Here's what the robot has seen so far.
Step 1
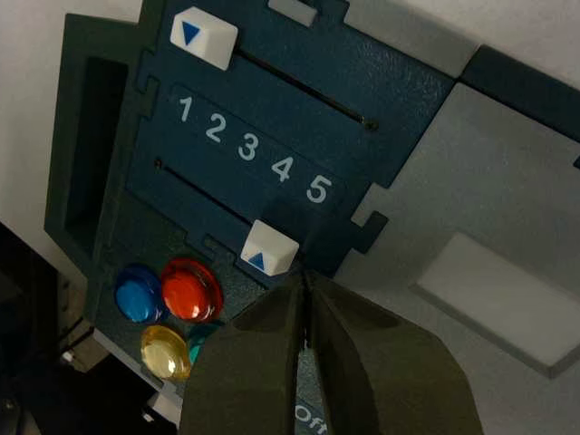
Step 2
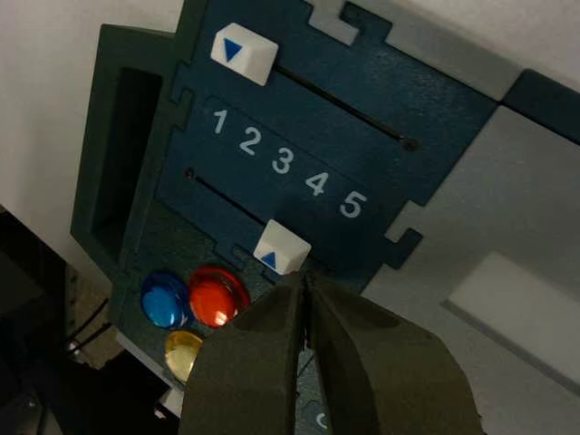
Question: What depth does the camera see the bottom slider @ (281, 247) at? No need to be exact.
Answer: 142 mm

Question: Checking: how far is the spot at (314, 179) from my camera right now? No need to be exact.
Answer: 140 mm

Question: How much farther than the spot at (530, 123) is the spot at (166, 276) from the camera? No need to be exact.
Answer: 82 mm

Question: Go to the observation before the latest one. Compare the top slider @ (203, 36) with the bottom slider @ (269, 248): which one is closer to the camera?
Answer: the top slider

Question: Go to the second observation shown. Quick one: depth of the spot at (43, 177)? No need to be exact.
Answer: 351 mm

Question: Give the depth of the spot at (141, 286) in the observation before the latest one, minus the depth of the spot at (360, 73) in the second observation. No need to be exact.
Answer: 63 mm

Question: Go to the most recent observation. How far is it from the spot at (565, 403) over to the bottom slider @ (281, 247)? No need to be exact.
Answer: 109 mm

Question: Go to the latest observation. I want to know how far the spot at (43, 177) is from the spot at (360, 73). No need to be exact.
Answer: 340 mm

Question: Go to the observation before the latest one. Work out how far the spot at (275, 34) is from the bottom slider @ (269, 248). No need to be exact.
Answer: 72 mm

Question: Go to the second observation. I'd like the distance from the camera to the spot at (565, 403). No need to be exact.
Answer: 131 mm

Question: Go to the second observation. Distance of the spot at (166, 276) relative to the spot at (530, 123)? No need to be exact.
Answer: 162 mm

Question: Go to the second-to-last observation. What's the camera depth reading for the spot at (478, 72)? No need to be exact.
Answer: 106 mm

